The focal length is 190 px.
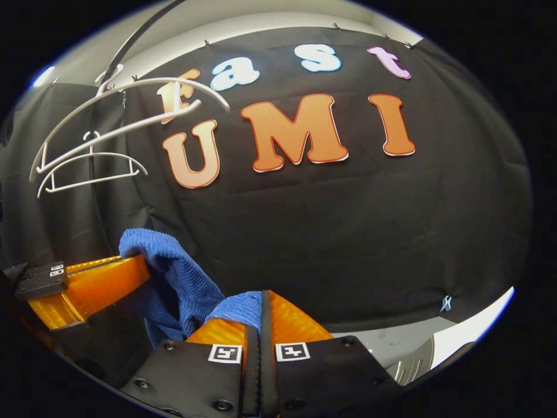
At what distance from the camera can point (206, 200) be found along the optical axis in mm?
755

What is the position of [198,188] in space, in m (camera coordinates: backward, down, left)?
(-0.750, -0.101, 0.343)

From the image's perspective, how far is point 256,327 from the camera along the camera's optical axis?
0.083 metres

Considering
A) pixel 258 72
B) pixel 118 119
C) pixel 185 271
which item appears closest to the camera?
pixel 185 271

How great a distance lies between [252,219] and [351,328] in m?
0.894

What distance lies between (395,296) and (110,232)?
1.478m

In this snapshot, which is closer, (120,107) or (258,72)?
(258,72)

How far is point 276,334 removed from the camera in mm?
79

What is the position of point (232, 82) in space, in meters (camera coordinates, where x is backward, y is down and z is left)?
(-0.619, -0.639, 0.179)

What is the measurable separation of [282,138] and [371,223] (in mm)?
497

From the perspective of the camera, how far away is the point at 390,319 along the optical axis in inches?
28.92

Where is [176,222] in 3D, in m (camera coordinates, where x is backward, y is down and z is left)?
(-0.867, 0.076, 0.530)

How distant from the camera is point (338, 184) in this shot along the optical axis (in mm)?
659

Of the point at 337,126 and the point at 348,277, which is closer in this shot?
the point at 337,126

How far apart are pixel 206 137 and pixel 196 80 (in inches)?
15.84

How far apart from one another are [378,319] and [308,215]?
0.813 m

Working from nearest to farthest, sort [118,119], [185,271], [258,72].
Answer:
[185,271] < [258,72] < [118,119]

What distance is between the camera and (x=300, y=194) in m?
0.689

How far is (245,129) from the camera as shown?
66.0 cm

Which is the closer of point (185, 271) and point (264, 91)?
point (185, 271)

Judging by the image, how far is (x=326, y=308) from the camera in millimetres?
781

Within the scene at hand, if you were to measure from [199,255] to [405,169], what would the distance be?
1.062 m

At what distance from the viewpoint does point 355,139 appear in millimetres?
613
